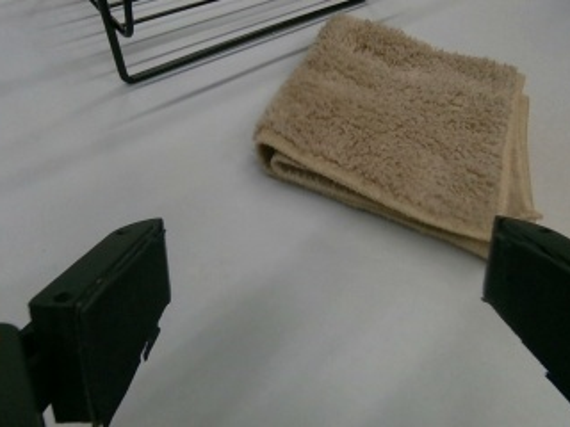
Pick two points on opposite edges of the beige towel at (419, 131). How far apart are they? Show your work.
Real span ≈ 12.9 cm
Edge pixels: (288, 80), (527, 173)
Apparent span = sqrt((527 - 288)^2 + (173 - 80)^2) = 256 px
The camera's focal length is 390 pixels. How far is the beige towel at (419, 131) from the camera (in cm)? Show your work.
Depth = focal length * real span / apparent span = 390 * 12.9 / 256 = 19.7 cm
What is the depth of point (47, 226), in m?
0.156
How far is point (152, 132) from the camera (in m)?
0.192
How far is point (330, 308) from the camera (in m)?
0.153
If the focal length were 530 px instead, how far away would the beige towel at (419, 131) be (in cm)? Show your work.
Depth = focal length * real span / apparent span = 530 * 12.9 / 256 = 26.7 cm
